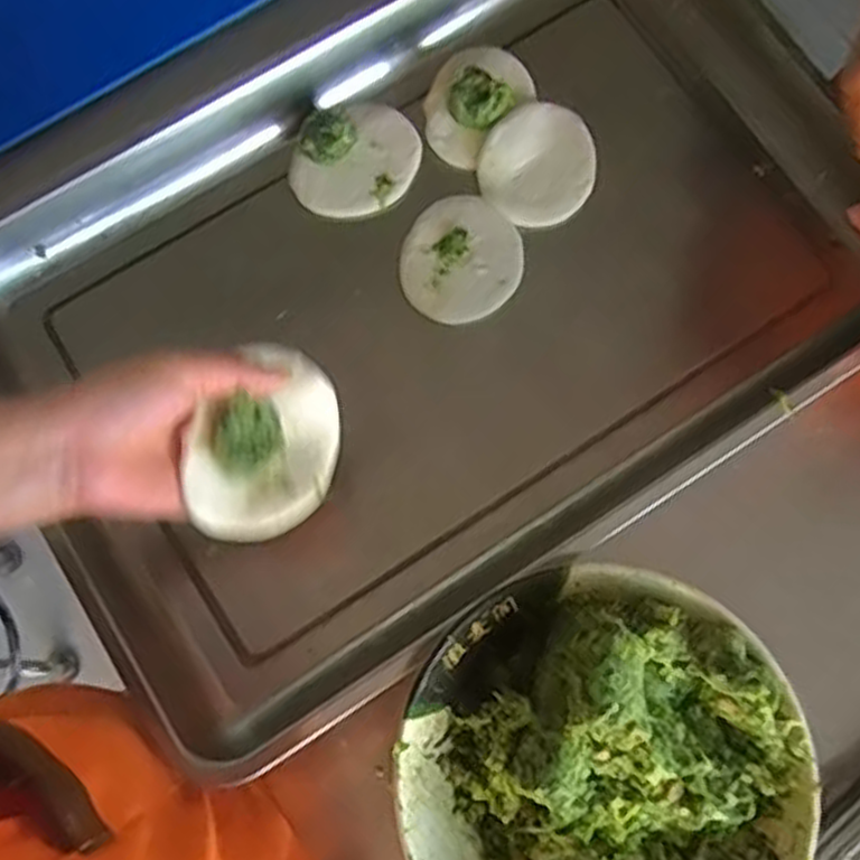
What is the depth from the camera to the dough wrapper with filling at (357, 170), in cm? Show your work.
Edges: (290, 161), (421, 161)
Physical span parallel to the image plane: about 9.2 cm
Apparent span = 421 - 290 = 131 px
Focal length: about 850 px
Depth = focal length * physical span / apparent span = 850 * 9.2 / 131 = 59.7 cm
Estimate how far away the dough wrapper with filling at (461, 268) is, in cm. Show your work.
Edges: (461, 195), (461, 325)
Physical span parallel to the image plane: about 9.1 cm
Apparent span = 325 - 195 = 130 px
Depth = focal length * physical span / apparent span = 850 * 9.1 / 130 = 59.5 cm
